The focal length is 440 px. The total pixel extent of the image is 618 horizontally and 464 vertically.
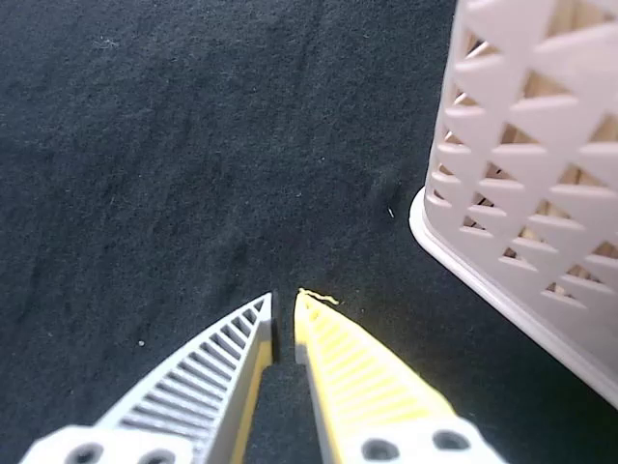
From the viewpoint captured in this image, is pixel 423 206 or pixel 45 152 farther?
pixel 45 152

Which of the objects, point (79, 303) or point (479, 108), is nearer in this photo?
point (479, 108)

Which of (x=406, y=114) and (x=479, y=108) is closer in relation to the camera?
(x=479, y=108)

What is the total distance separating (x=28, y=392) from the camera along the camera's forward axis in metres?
0.175

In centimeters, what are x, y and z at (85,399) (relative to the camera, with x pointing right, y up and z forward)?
(-8.3, -6.7, 17.1)

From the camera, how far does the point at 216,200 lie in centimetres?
19.9

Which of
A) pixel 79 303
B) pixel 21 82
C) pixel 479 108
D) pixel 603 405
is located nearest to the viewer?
pixel 479 108

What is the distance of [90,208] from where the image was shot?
207mm

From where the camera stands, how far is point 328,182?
0.195 m

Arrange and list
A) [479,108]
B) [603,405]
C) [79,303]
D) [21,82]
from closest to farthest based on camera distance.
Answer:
[479,108] → [603,405] → [79,303] → [21,82]

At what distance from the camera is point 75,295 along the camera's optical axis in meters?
0.190

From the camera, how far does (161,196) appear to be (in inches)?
8.04

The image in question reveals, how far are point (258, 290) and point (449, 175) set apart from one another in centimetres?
8.7

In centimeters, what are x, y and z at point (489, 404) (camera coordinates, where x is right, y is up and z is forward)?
(6.6, -6.1, 15.2)

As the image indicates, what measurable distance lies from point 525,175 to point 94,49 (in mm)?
239

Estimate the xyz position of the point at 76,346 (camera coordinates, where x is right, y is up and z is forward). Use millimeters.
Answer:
(-91, -49, 180)

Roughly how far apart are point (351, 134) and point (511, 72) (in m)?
0.116

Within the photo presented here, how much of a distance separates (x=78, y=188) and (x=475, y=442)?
0.202 metres

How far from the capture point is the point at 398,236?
0.593 ft

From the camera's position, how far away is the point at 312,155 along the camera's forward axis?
202 millimetres

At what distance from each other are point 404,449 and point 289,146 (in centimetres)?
15.3

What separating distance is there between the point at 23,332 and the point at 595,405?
22.0 centimetres

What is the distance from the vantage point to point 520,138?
106mm
